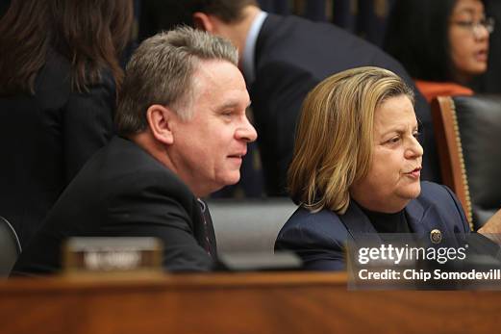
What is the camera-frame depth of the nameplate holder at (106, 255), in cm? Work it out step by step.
Edge pixels: (62, 255), (162, 255)
Real size across the line of sight ≈ 12.4 cm
Apparent size = 162 − 62 = 100 px
Focal length ≈ 2020 px
Depth = focal length × real size / apparent size = 2020 × 12.4 / 100 = 250.5 cm
